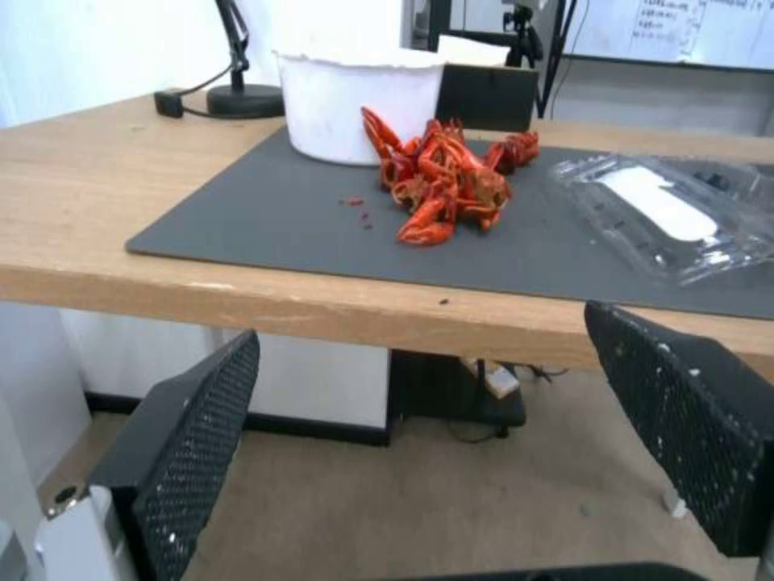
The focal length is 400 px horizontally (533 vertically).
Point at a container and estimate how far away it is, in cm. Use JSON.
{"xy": [326, 83], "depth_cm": 42.4}
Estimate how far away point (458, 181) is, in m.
0.380
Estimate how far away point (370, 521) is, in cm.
99.4
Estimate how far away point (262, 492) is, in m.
1.039
